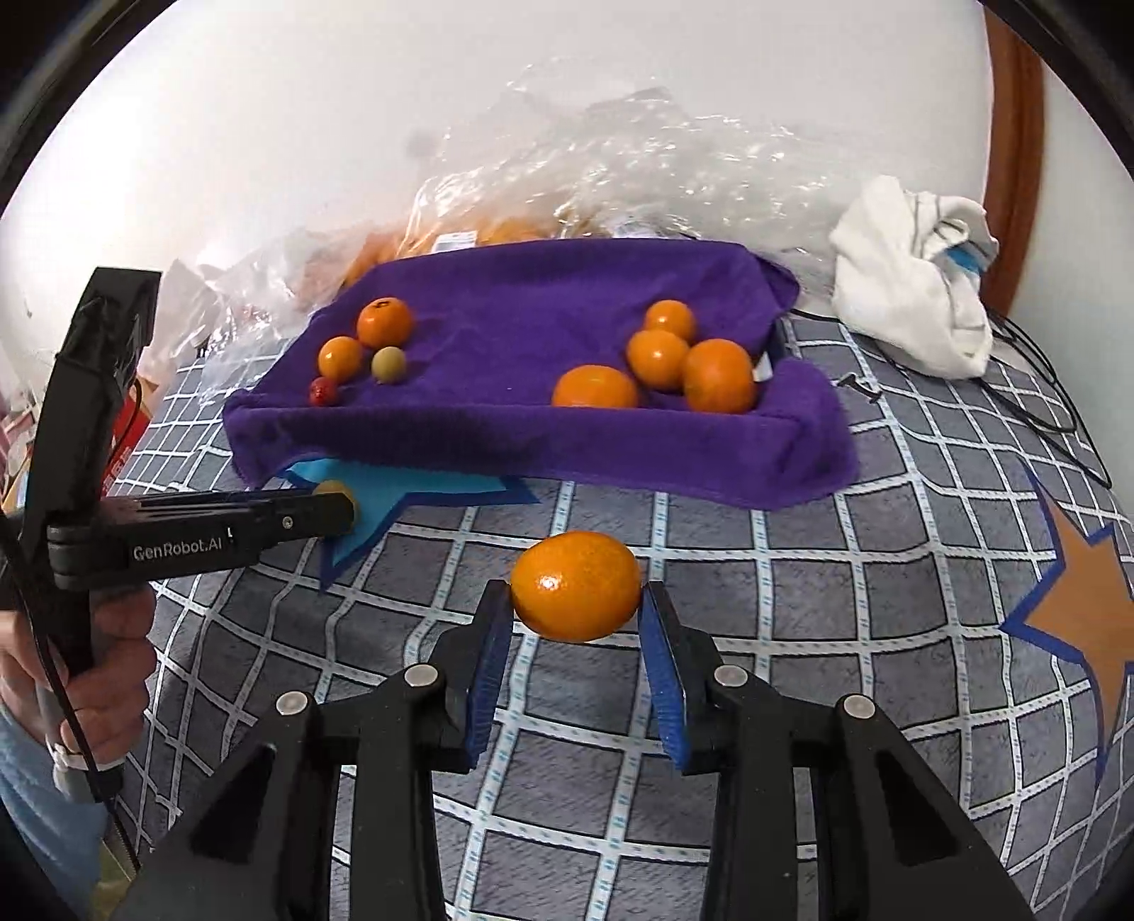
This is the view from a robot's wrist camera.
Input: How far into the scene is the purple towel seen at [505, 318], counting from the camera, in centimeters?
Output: 29.8 cm
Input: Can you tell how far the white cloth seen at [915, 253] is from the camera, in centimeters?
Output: 19.6 cm
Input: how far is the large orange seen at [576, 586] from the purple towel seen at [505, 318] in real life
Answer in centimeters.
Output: 24.5 cm
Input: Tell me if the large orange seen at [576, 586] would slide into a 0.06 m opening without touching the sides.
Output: Yes
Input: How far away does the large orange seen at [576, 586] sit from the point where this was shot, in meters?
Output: 0.106 m
